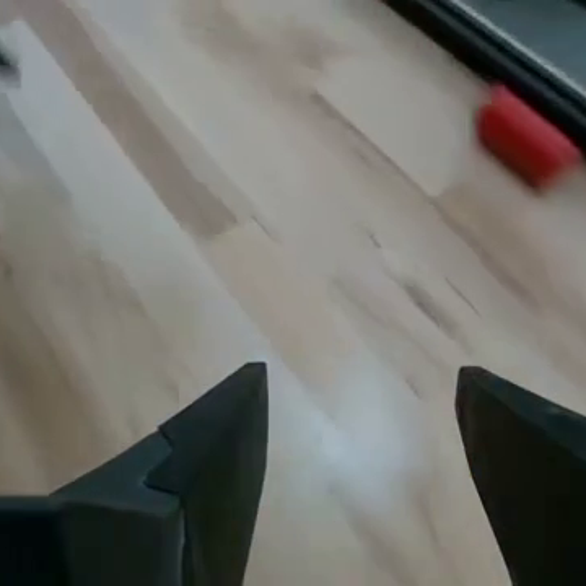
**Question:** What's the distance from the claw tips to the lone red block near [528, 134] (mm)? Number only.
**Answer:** 268

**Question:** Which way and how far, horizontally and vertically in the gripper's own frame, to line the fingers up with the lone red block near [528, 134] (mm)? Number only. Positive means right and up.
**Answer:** 116, 35

